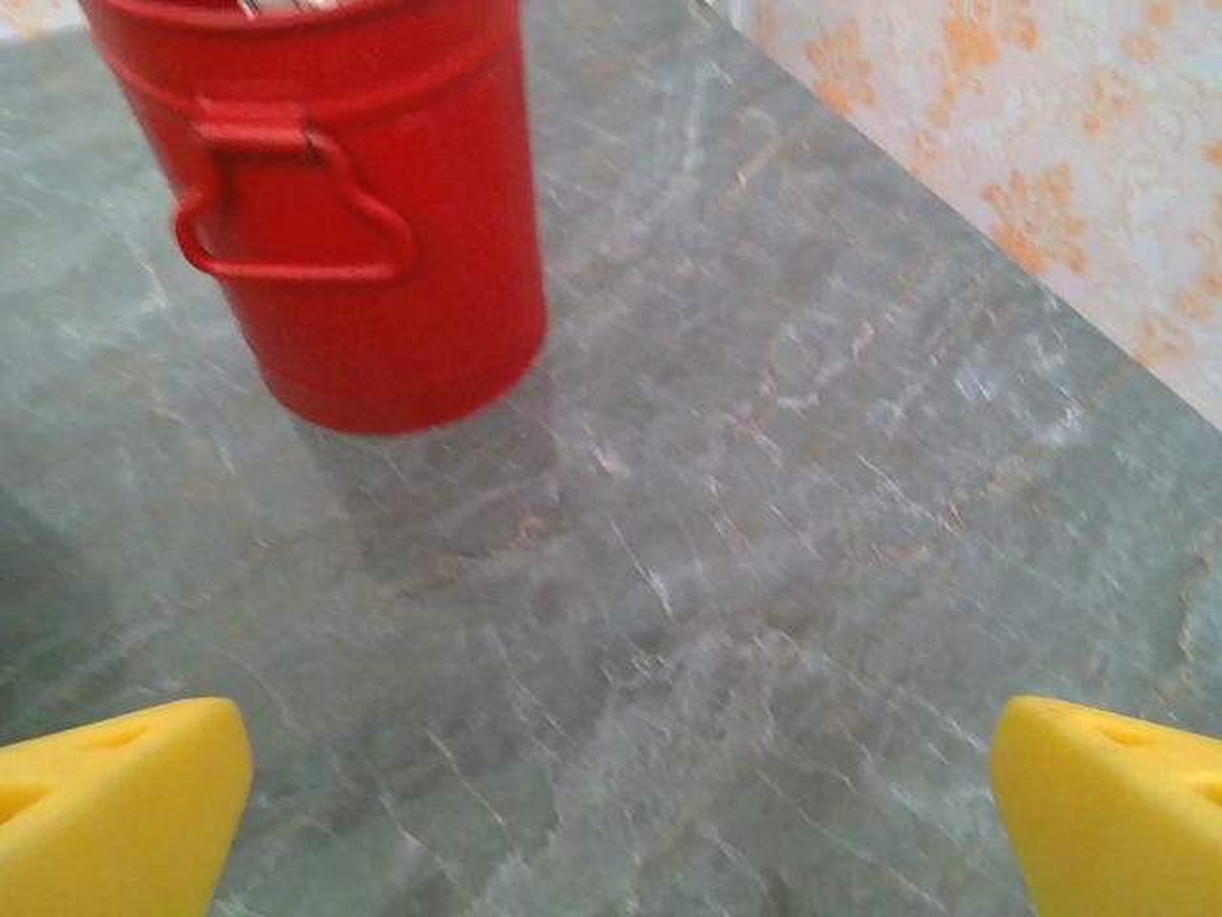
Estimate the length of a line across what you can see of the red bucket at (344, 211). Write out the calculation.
Real size ≈ 8.2 cm
Opposite edges: (175, 222), (535, 193)
Apparent size = sqrt((535 - 175)^2 + (222 - 193)^2) = 361 px
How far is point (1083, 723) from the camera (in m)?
0.081
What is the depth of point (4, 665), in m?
0.173
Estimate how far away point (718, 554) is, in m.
0.193
